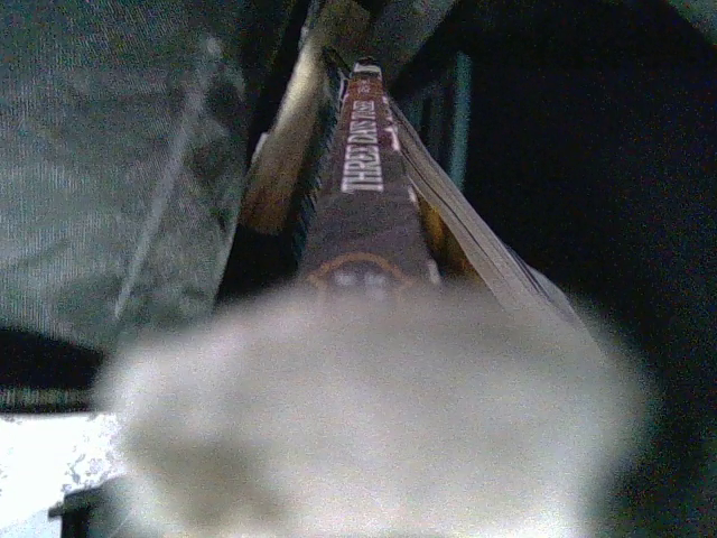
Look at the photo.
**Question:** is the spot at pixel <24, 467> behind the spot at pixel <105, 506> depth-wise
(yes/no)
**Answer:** yes

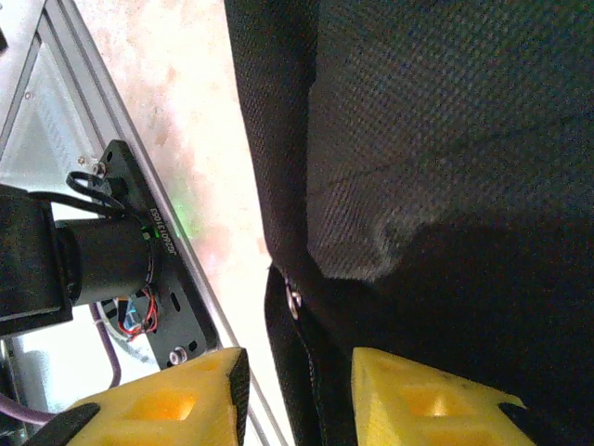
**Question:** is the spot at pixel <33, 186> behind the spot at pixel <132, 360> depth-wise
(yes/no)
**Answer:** yes

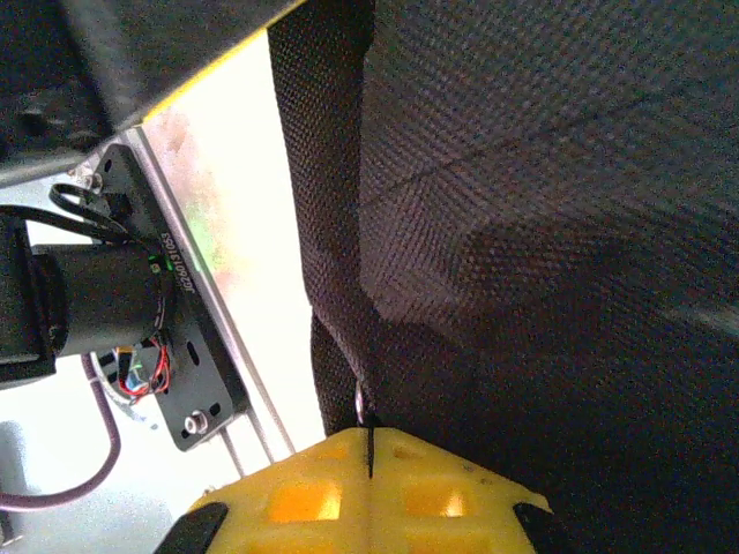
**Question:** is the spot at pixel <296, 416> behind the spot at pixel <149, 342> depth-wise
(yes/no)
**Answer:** no

